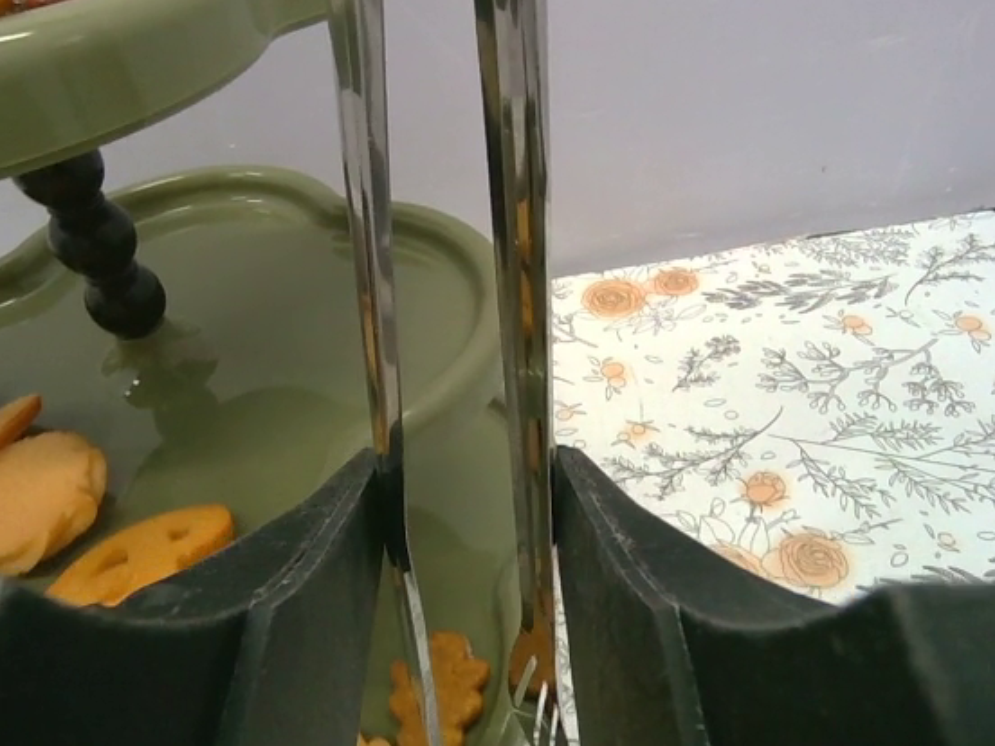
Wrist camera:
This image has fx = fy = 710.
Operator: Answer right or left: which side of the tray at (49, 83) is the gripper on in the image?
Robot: right
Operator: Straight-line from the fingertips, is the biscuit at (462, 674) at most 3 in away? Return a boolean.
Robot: false
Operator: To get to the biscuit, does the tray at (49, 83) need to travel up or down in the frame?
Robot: down
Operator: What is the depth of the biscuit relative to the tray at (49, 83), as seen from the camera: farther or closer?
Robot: farther
